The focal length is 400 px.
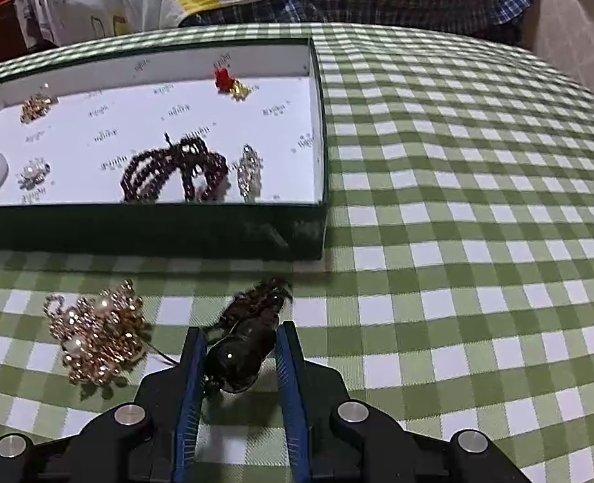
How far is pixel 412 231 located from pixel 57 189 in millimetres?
219

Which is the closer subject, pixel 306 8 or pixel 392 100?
pixel 392 100

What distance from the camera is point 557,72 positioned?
412 millimetres

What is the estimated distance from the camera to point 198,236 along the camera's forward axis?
6.79 inches

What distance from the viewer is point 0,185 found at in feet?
0.739

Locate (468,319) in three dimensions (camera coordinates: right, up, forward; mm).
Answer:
(77, -34, 163)

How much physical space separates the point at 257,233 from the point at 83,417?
0.350 feet

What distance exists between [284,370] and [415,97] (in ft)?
0.914

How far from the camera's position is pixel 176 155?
22.6 cm

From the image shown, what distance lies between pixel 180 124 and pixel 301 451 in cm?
25.2

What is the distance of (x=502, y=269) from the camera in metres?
0.182

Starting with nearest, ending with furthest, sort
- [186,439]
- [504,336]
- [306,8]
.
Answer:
[186,439] < [504,336] < [306,8]

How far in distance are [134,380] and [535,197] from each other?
248mm

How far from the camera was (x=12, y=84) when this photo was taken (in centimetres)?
31.1

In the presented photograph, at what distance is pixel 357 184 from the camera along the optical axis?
226mm

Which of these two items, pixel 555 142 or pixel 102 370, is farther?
pixel 555 142

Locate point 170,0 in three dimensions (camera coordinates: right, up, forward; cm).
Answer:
(-17.8, 36.4, 49.2)

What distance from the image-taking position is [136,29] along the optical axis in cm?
61.3

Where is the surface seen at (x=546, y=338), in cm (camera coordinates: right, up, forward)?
(11.8, -4.4, 15.4)

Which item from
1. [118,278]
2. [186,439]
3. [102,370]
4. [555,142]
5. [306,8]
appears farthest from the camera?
[306,8]

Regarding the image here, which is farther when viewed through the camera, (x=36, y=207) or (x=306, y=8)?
(x=306, y=8)

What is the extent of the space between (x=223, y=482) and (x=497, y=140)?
28.1 cm

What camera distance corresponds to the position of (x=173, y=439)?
0.067 m
